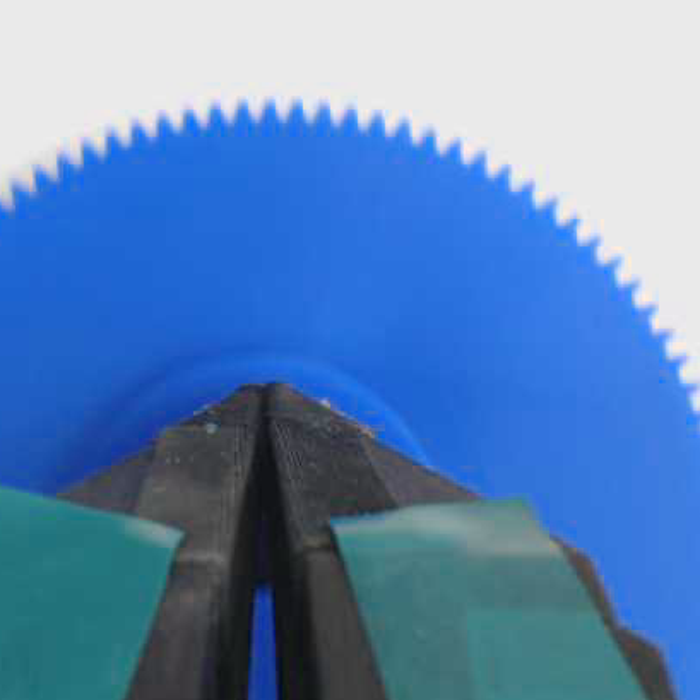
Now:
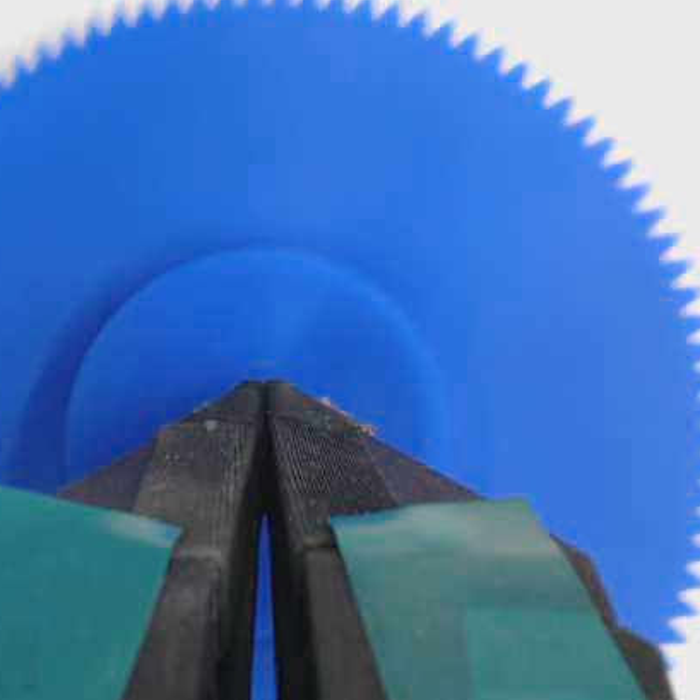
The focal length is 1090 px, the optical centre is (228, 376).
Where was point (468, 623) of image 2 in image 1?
on the gripper
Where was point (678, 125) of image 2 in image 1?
out of view
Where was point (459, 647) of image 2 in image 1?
on the gripper
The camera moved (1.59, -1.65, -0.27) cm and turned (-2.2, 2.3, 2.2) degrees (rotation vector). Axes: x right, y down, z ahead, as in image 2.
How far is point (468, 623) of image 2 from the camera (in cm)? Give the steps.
Same point in image 1: it moves with the camera, so can't triangulate
Depth by eye: about 7.5 cm
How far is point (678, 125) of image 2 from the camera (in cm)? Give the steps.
Same point in image 1: out of view, so can't triangulate
Depth by eye: about 21.4 cm
